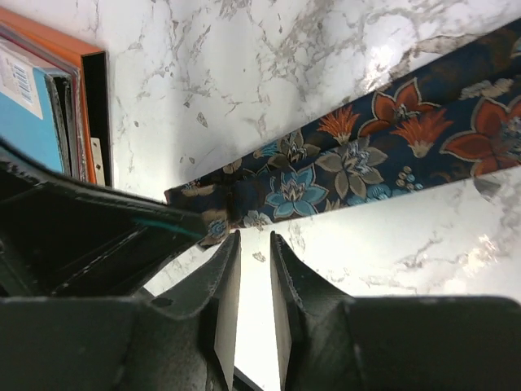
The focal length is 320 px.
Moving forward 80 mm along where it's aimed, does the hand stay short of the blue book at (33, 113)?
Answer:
yes
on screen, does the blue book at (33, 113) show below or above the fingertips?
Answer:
above
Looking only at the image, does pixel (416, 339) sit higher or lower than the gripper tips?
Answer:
lower
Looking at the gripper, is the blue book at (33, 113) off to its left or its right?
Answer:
left
